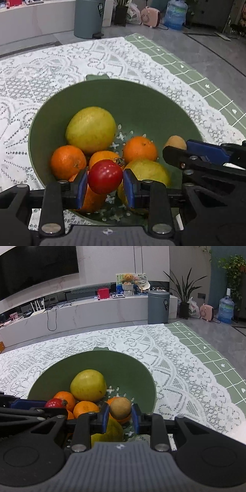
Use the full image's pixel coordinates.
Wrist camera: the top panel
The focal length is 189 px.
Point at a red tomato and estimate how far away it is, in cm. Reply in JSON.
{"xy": [104, 176], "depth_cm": 14.5}
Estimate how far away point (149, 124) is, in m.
0.282
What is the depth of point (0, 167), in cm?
23.5
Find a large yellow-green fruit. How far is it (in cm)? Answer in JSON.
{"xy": [90, 130], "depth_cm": 23.1}
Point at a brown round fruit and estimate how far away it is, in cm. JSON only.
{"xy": [175, 142], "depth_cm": 18.5}
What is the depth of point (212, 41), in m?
2.115
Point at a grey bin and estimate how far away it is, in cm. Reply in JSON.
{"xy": [90, 14], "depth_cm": 132.8}
